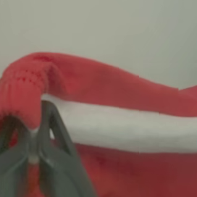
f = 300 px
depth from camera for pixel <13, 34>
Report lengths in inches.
12.7 inches.
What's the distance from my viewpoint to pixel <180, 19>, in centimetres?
54.6 centimetres.
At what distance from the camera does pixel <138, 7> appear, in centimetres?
45.7 centimetres.
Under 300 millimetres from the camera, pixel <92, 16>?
No.
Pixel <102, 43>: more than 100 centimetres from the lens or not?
No.
